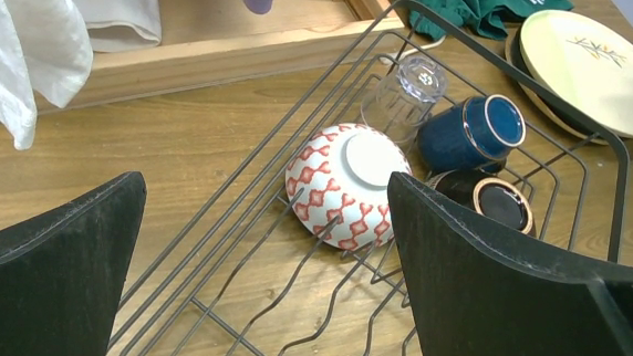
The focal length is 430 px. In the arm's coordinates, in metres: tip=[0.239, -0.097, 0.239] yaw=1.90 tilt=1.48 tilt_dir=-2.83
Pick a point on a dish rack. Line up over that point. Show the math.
Dish rack: pixel (245, 303)
Going straight down, the gripper lands at: (204, 316)
Gap right in the picture ≈ 0.030 m
Gap up in the picture ≈ 0.012 m
Picture right, in the arm's axes = (cos(yaw), sin(yaw)) = (cos(1.90), sin(1.90)) = (-0.323, 0.946)
Picture up, in the arm's axes = (-sin(yaw), cos(yaw)) = (-0.946, -0.323)
Move = gap right · picture right + gap up · picture up = 0.030 · (-0.323, 0.946) + 0.012 · (-0.946, -0.323) = (-0.021, 0.025) m
Goal = tip + move = (0.239, -0.097) + (-0.021, 0.025) = (0.218, -0.072) m
Distance to move = √((-0.021)² + 0.025²) = 0.033 m
Already lined up (within 0.02 m)? 0.033 ≥ 0.02, so no
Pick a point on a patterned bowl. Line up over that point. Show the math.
Patterned bowl: pixel (341, 173)
Going straight down, the gripper lands at: (204, 316)
Gap right in the picture ≈ 0.090 m
Gap up in the picture ≈ 0.097 m
Picture right, in the arm's axes = (cos(yaw), sin(yaw)) = (cos(1.90), sin(1.90)) = (-0.323, 0.946)
Picture up, in the arm's axes = (-sin(yaw), cos(yaw)) = (-0.946, -0.323)
Move = gap right · picture right + gap up · picture up = 0.090 · (-0.323, 0.946) + 0.097 · (-0.946, -0.323) = (-0.121, 0.054) m
Goal = tip + move = (0.239, -0.097) + (-0.121, 0.054) = (0.118, -0.043) m
Distance to move = √((-0.121)² + 0.054²) = 0.133 m
Already lined up (within 0.02 m)? 0.133 ≥ 0.02, so no
